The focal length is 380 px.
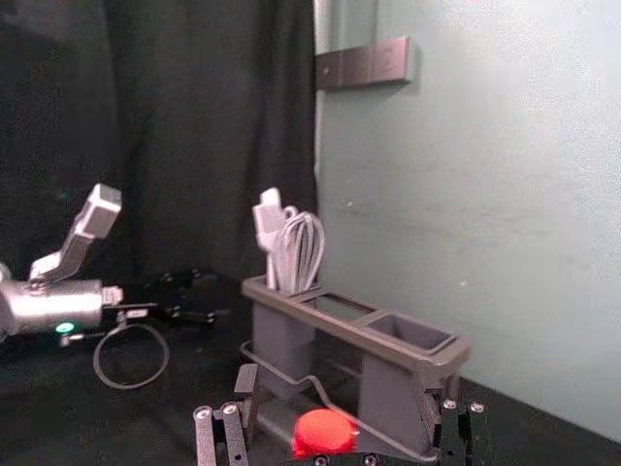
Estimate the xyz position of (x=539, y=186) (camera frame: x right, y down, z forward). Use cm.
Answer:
(42.9, -8.8, 70.6)

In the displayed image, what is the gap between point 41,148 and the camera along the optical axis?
71.4 cm

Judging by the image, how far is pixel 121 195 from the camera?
2.694 ft

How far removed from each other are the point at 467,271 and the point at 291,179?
49.6cm

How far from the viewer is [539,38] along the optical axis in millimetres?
674

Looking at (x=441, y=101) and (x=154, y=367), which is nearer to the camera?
(x=154, y=367)

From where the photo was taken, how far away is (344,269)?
1049mm

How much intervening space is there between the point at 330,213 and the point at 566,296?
22.70 inches

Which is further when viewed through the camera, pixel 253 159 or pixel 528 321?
pixel 253 159

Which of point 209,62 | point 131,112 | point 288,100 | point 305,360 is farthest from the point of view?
point 288,100

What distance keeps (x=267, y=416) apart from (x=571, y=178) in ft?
2.109

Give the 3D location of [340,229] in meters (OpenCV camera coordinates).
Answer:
(0.083, -0.012, 1.045)

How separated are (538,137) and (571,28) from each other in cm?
18.0

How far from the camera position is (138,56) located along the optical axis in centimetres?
78.3

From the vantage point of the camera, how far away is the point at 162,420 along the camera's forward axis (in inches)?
16.90

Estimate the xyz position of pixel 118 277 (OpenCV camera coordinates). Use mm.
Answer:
(-428, 97, 852)

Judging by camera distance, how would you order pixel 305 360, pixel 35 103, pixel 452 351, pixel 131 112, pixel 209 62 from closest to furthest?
1. pixel 452 351
2. pixel 305 360
3. pixel 35 103
4. pixel 131 112
5. pixel 209 62

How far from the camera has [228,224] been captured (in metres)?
0.989

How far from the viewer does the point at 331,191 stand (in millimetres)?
1046

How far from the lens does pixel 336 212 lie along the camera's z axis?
1045mm

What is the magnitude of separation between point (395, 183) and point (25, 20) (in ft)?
2.577

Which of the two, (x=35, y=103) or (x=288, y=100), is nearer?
(x=35, y=103)

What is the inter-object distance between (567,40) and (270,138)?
25.48 inches
